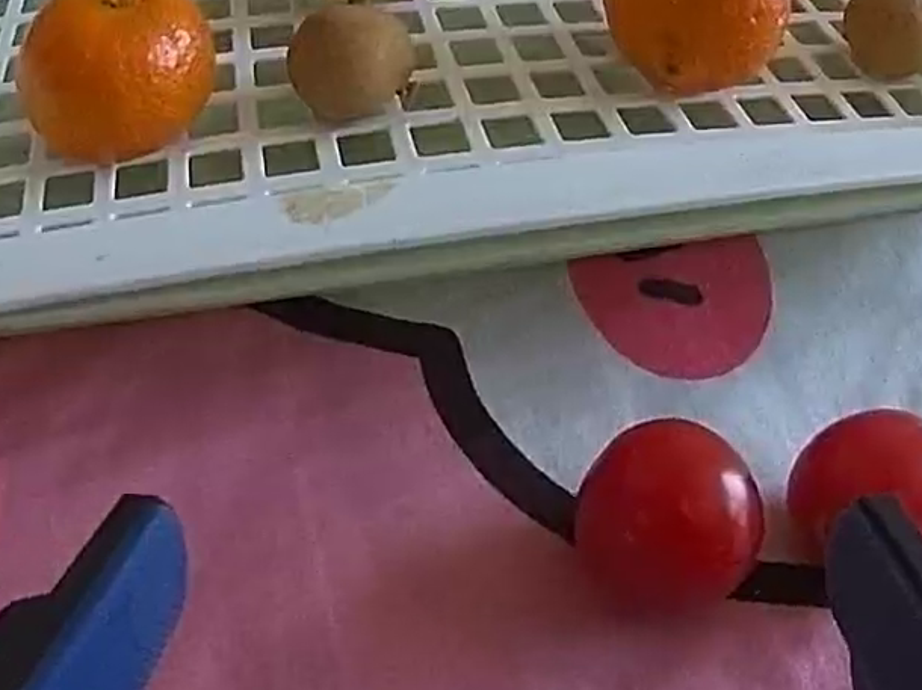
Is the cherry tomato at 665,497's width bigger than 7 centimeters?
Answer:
no
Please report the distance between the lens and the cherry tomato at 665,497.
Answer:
Around 0.128 meters.
